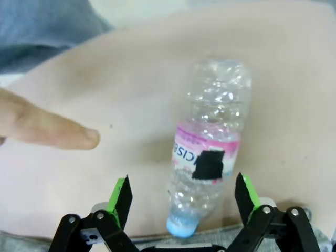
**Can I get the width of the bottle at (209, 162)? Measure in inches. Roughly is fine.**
2 in

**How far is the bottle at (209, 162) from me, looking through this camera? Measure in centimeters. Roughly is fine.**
14 cm

